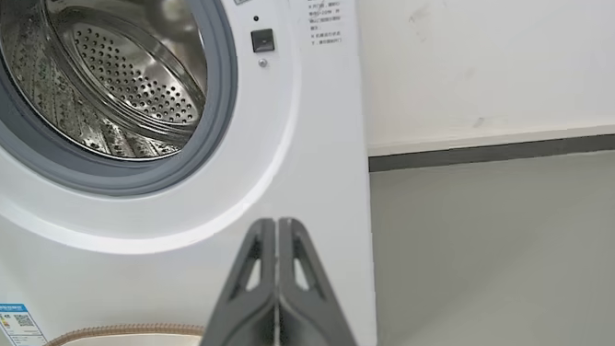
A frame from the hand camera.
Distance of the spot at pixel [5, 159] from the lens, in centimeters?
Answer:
About 55.6 centimeters
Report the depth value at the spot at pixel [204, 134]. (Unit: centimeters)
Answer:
About 52.3 centimeters
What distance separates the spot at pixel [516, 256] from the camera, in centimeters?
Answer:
About 84.8 centimeters
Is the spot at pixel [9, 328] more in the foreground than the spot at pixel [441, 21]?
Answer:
Yes
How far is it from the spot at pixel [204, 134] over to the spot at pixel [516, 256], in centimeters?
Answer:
About 62.7 centimeters
